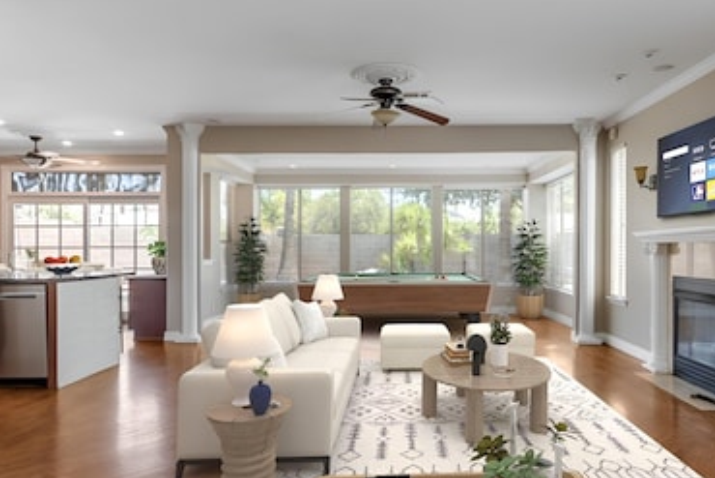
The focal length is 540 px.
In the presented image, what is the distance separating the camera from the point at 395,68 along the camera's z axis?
483 centimetres

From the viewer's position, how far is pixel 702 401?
420 centimetres

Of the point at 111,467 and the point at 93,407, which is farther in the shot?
the point at 93,407

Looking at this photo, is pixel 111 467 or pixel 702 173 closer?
pixel 111 467

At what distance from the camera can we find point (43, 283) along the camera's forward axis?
4.90 meters

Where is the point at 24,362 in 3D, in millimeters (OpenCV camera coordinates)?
(-2968, 1110, 4966)

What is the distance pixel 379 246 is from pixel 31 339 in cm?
616

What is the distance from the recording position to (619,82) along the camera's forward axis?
516 cm

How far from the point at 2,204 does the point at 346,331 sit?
7.26 metres

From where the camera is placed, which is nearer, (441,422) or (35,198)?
(441,422)

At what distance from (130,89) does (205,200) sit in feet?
9.17

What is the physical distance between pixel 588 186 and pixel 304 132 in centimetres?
377

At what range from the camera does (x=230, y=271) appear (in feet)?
31.4

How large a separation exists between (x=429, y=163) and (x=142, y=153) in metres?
4.82

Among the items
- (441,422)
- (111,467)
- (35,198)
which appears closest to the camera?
(111,467)

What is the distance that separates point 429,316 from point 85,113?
5283 mm

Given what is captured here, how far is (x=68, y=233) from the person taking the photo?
30.6 ft

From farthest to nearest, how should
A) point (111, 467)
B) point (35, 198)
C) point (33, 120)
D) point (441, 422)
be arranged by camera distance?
point (35, 198) → point (33, 120) → point (441, 422) → point (111, 467)

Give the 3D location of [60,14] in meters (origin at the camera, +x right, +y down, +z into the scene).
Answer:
(-2.06, -1.57, 3.89)

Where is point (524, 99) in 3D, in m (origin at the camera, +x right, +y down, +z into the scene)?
(1.86, -1.54, 5.84)

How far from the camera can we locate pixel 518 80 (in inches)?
204

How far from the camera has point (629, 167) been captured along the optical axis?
20.2ft

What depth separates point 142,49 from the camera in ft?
15.0
